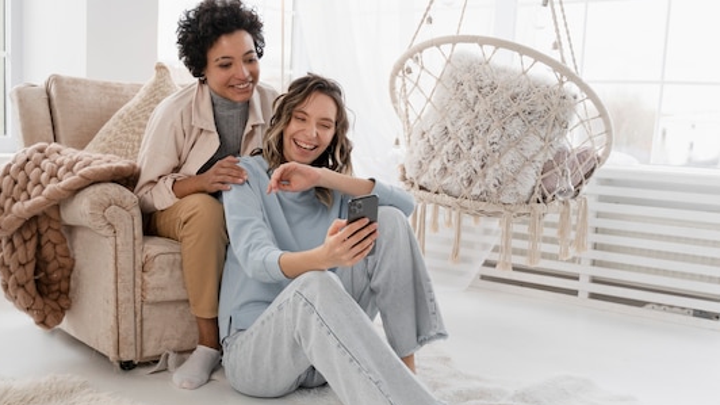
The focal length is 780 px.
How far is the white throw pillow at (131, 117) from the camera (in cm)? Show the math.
Edge pixels: (166, 65), (95, 153)
Physical size ~ 35.7 cm
Size in the image = sqrt((166 - 95)**2 + (153 - 65)**2) = 113 px
Depth = focal length * physical size / size in the image = 780 * 35.7 / 113 = 246.4 cm
